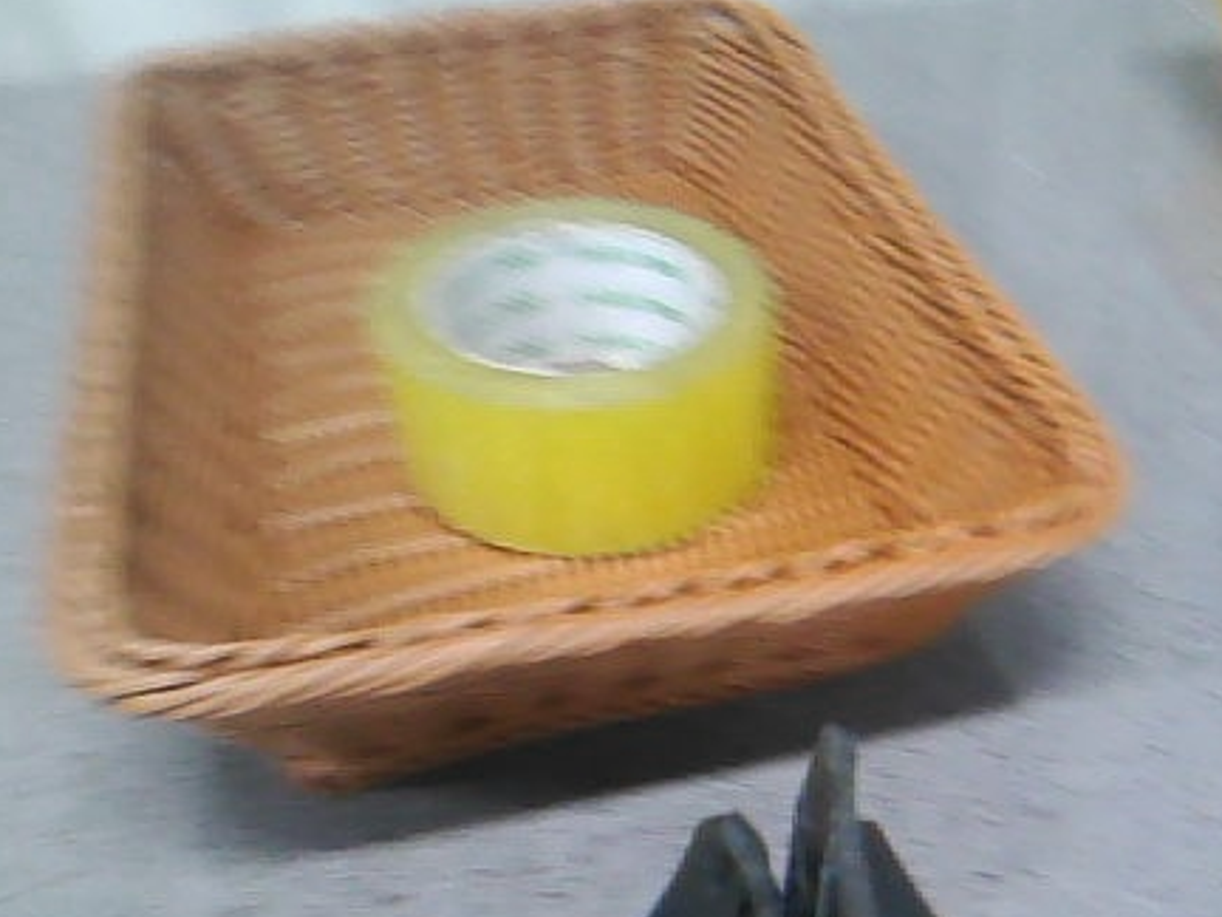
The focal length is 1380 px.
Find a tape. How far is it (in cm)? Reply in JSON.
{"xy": [578, 346], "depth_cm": 43.9}
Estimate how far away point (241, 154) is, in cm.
51.0
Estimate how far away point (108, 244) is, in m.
0.401
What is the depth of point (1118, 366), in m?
0.482
